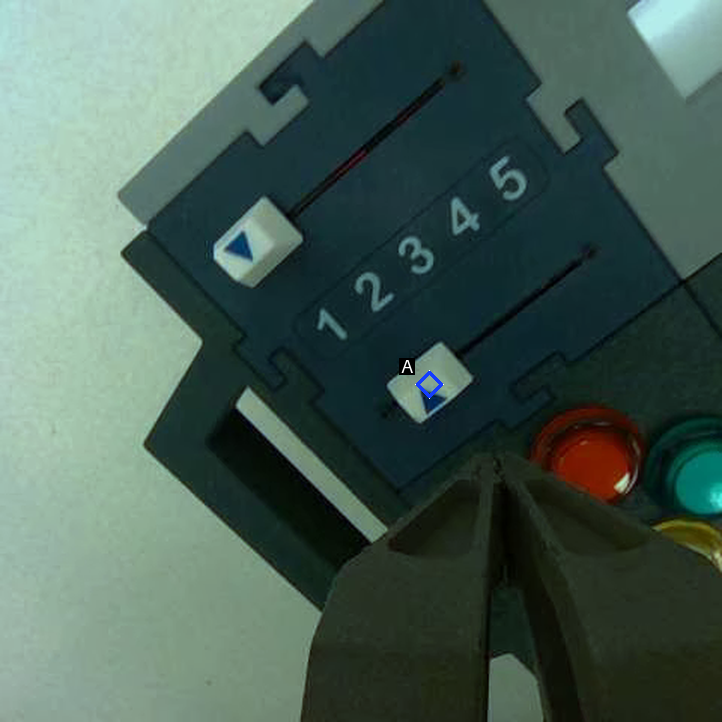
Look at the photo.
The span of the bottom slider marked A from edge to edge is 1.9 centimetres.
